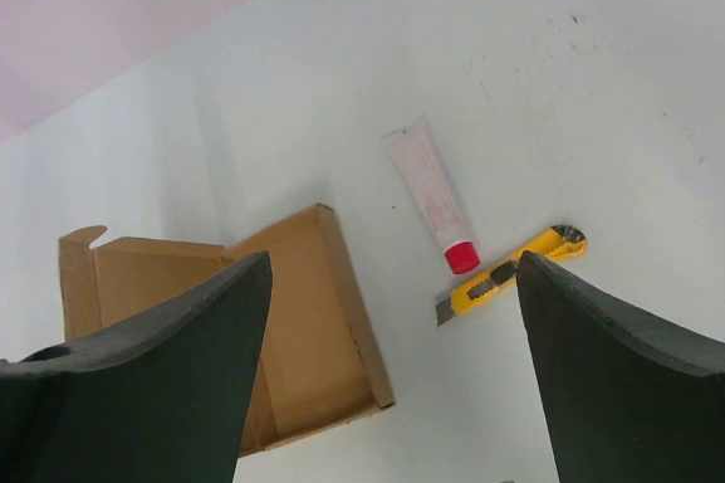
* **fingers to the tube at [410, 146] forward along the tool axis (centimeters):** 28.4
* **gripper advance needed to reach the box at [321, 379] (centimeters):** 8.8
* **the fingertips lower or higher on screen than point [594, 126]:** lower
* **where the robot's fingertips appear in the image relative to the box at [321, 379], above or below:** above
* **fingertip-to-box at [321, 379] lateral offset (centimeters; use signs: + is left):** 6.9
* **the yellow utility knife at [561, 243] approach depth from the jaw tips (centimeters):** 15.8
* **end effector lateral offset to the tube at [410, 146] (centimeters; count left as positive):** -1.8
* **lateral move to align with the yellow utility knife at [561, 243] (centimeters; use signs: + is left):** -14.4
